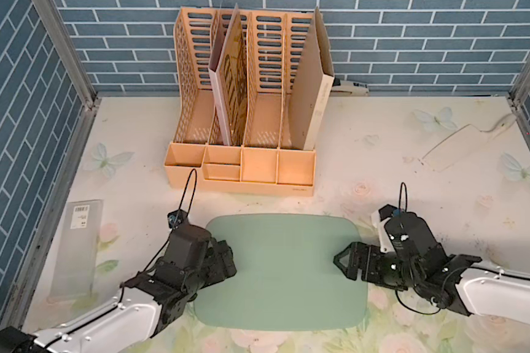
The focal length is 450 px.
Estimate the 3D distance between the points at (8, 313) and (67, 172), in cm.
34.2
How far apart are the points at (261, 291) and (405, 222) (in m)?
0.34
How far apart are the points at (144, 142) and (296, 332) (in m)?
0.60
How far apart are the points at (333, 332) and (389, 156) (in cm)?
44.0
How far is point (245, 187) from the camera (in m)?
1.01
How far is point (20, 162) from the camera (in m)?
0.96
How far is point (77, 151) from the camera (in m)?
1.16
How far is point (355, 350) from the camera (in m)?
0.82
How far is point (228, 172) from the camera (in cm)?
100.9
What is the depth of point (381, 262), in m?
0.80
